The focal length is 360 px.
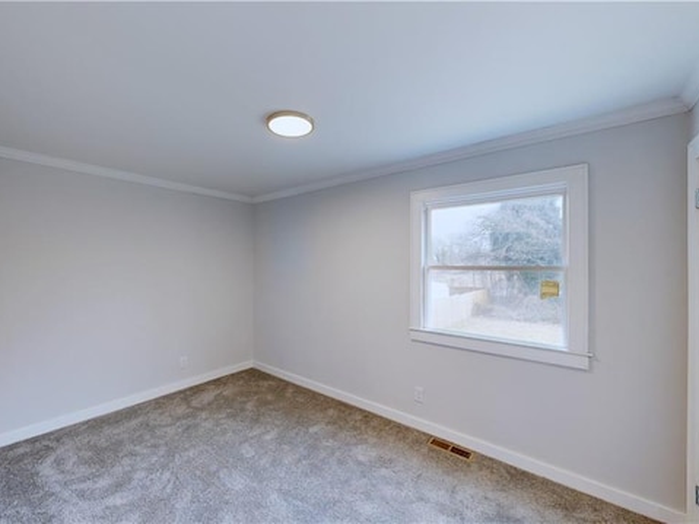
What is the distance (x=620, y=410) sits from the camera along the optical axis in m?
2.20

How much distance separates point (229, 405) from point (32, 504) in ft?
5.06

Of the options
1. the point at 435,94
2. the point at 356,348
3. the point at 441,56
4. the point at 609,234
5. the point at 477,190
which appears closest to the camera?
the point at 441,56

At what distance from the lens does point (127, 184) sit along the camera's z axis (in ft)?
10.5

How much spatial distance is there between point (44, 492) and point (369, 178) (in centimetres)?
322

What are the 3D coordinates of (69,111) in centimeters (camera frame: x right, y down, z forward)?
(-161, -86, 193)

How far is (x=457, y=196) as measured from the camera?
2.80 m

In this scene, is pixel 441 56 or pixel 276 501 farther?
pixel 276 501

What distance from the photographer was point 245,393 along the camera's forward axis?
3.58 meters

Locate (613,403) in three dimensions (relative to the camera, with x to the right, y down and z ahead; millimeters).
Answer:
(1520, 824, 2221)

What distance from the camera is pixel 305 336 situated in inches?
151

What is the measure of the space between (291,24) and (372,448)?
2665 mm

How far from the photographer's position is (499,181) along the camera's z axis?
2.59 metres

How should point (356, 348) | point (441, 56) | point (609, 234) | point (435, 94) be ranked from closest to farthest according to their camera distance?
1. point (441, 56)
2. point (435, 94)
3. point (609, 234)
4. point (356, 348)

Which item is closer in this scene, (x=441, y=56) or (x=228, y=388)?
(x=441, y=56)

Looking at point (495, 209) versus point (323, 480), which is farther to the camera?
point (495, 209)

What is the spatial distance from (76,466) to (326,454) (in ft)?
5.55

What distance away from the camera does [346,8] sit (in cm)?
125

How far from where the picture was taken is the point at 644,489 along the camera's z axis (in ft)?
7.02

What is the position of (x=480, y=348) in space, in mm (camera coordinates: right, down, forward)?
(930, 622, 2674)

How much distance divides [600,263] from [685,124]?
810 mm

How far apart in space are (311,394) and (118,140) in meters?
2.81

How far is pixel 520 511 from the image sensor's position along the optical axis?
83.0 inches
